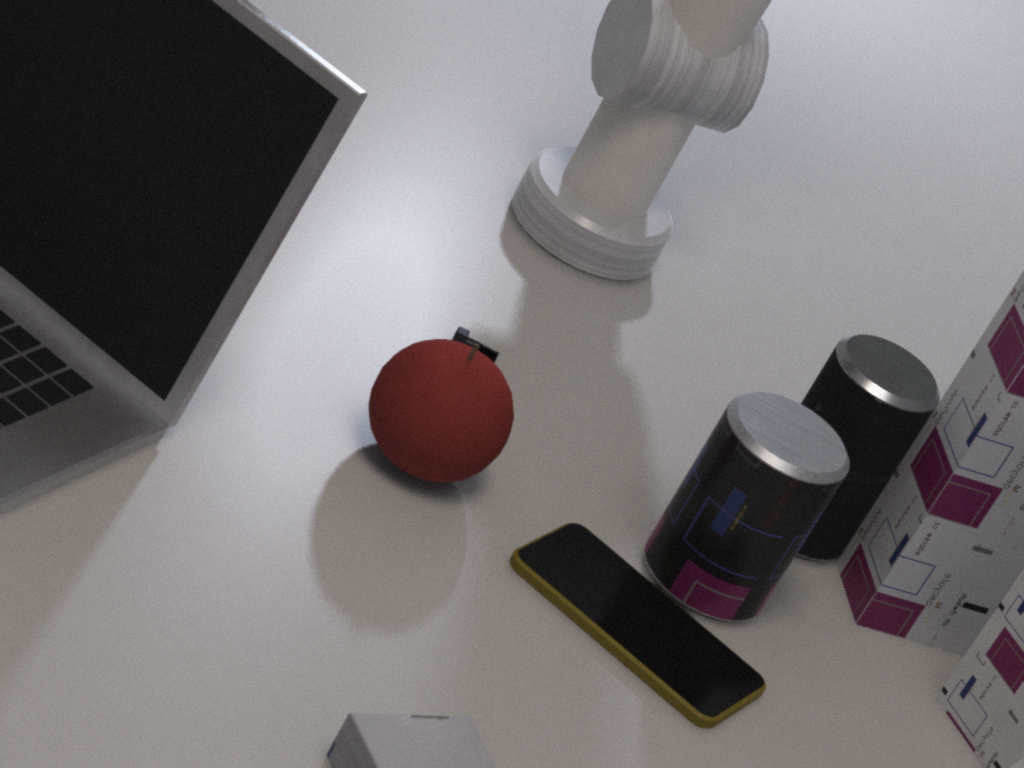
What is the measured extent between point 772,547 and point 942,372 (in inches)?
16.45

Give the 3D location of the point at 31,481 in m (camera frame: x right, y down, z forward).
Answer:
(-0.236, 0.048, 1.691)

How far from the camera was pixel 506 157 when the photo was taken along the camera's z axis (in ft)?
7.240

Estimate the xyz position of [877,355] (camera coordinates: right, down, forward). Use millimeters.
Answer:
(206, -16, 1942)

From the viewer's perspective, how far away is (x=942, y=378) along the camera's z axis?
2.230 metres

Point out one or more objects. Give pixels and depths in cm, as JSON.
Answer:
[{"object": "can", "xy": [746, 506], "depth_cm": 184.0}]

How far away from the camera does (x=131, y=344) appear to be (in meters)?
1.785

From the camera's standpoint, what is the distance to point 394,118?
218.2 centimetres

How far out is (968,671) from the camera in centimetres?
190.0

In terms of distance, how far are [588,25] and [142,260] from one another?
0.713m

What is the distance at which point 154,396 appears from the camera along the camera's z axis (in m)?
1.784

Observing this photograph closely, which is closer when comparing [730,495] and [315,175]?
[315,175]

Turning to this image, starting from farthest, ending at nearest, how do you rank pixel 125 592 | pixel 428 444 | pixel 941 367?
pixel 941 367 > pixel 428 444 > pixel 125 592

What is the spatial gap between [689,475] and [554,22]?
1.996 feet

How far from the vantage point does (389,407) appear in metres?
1.833

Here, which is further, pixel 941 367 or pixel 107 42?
pixel 941 367

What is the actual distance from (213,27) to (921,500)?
0.484 metres

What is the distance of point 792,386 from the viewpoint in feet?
6.999
